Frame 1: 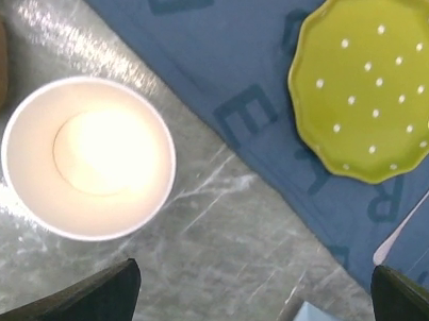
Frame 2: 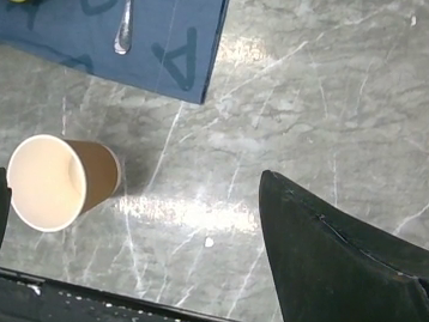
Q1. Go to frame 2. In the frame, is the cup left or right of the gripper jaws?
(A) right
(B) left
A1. (B)

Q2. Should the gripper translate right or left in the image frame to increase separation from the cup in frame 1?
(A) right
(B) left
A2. (A)

